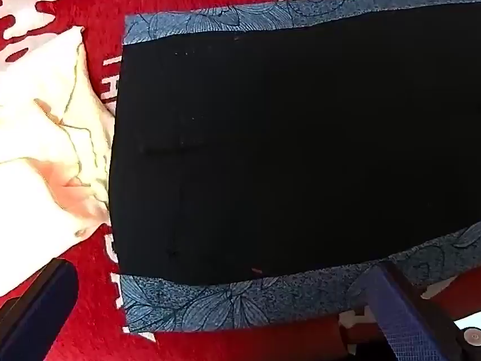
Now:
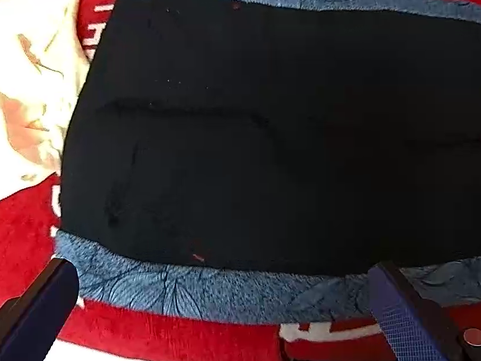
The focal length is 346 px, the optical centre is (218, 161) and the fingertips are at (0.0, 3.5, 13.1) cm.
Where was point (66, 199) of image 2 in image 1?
[121, 245]
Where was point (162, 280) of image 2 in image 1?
[228, 298]
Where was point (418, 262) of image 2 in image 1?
[446, 231]
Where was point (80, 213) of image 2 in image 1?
[138, 255]
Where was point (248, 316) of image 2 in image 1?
[310, 312]
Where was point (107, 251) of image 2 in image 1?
[173, 283]
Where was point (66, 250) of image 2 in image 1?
[133, 291]
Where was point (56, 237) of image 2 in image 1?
[120, 282]
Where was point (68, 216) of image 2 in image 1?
[126, 260]
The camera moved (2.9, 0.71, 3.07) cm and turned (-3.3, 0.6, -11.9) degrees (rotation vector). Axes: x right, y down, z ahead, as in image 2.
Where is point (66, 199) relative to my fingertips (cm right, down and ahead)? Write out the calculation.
Same point in image 1: (121, 245)
Lens distortion: too large to triangulate
Depth by eye ≈ 29.8 cm
Right of the camera ≈ -14.0 cm
Down from the camera ≈ 3.5 cm
Offset = (right, down, depth) - fingertips = (-14.0, 3.5, 29.8) - (0.0, 3.5, 13.1) = (-14.0, 0.0, 16.7) cm
Between the fingers? no
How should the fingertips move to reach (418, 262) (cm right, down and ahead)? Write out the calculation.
Same point in image 1: (446, 231)
Lens distortion: too large to triangulate
Depth by eye ≈ 27.3 cm
Right of the camera ≈ 18.6 cm
Down from the camera ≈ 9.3 cm
Offset = (right, down, depth) - fingertips = (18.6, 9.3, 27.3) - (0.0, 3.5, 13.1) = (18.6, 5.8, 14.2) cm
Between the fingers? no
